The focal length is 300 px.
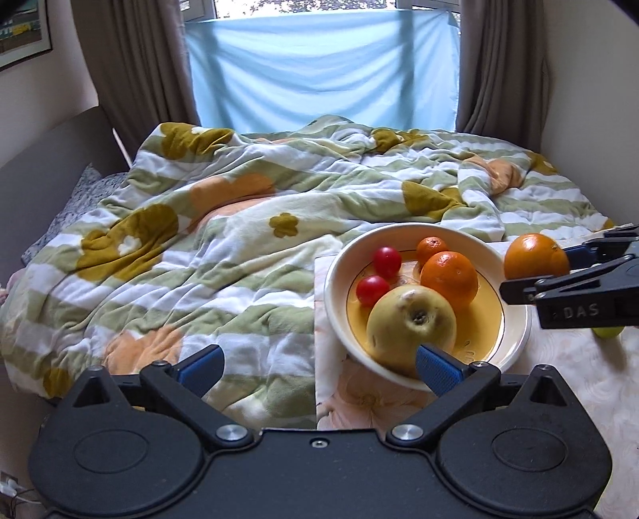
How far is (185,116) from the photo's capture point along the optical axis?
1.080m

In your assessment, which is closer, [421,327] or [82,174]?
[421,327]

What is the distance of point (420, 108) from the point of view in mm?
1236

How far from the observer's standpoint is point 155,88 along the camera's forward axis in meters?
0.921

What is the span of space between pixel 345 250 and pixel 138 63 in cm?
126.8

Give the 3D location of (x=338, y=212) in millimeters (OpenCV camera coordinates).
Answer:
(42, -150, 662)

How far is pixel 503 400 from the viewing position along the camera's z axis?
0.082m

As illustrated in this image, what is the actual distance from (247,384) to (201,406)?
394mm

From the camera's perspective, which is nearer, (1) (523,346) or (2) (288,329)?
(1) (523,346)

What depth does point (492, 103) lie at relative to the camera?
3.374 feet

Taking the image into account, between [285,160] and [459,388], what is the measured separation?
782 mm

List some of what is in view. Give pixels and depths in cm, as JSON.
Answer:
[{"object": "white bowl", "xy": [515, 339], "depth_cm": 20.9}, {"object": "striped flowered quilt", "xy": [239, 239], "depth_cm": 61.4}, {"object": "yellow apple", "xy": [411, 323], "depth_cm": 19.4}]

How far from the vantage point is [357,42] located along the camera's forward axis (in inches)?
39.71

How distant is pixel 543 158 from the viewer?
90.6 centimetres

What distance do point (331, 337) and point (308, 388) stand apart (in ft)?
0.635

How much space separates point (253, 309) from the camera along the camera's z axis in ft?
1.670

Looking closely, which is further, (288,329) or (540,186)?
(540,186)

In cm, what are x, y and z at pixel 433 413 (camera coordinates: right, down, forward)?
(3.0, 3.5, 6.9)
